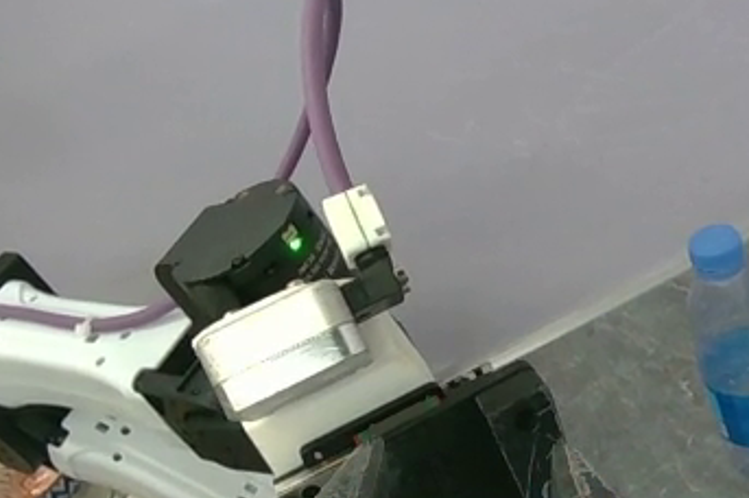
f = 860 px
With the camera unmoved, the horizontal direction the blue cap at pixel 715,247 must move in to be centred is left.
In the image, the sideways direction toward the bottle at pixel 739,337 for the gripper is right.
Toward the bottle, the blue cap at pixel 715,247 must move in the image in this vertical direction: down.
